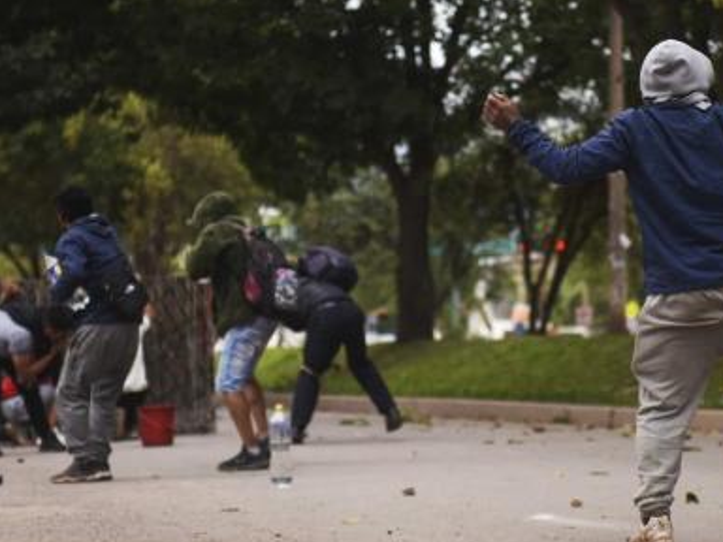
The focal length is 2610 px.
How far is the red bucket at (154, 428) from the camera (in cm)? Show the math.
Endpoints: (157, 403), (157, 447)
Actual span ≈ 33.5 cm
Apparent span = 447 - 403 = 44 px
Distance from the camera = focal length · actual span / apparent span = 2610 · 33.5 / 44 = 1987.2 cm
